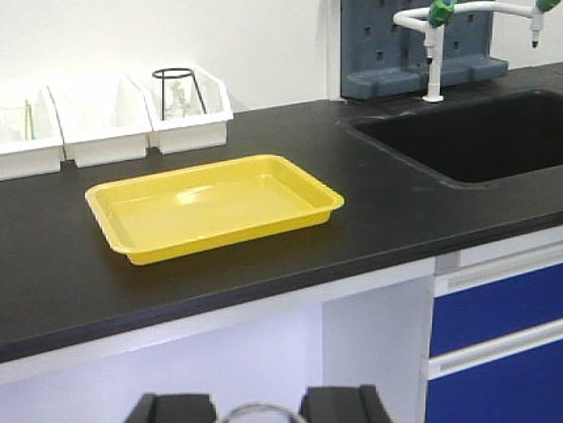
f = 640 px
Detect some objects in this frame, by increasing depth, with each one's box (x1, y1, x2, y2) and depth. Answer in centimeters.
yellow tray: [85, 155, 343, 265]; 95.8 cm
black wire ring stand: [152, 67, 207, 120]; 123.5 cm
white plastic bin: [136, 64, 233, 153]; 129.3 cm
white plastic bin: [48, 73, 152, 166]; 134.6 cm

